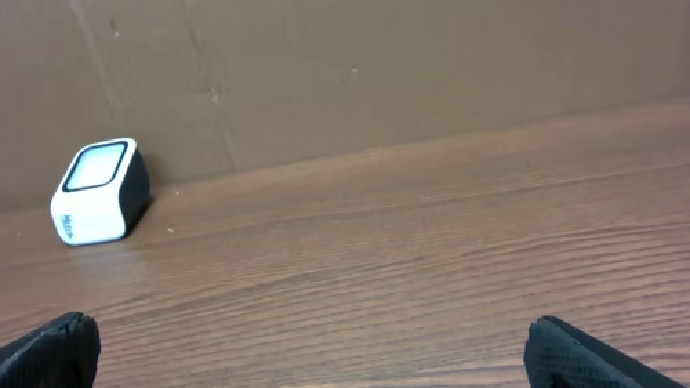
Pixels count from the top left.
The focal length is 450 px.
Operator: which one is more distant the point at (287, 76) or the point at (654, 265)
Reply in plain English.
Robot: Looking at the point at (287, 76) and the point at (654, 265), the one further back is the point at (287, 76).
Operator: Estimate the camera's range to the point at (220, 120). Give it in mm. Reply in plain English.
Robot: The camera sees the point at (220, 120) at a depth of 612 millimeters.
Operator: What's the range from the camera to the point at (460, 192)? Give it in mm. Reply in plain English.
Robot: The point at (460, 192) lies at roughly 491 millimeters from the camera.
Operator: Give me the depth of the point at (393, 155). Give it in mm. Reply in plain English.
Robot: The distance between the lens and the point at (393, 155) is 600 millimeters.
Operator: From the camera, how far is the point at (573, 60)? Give it in mm. Reply in plain English.
Robot: The point at (573, 60) is at a depth of 581 millimeters.
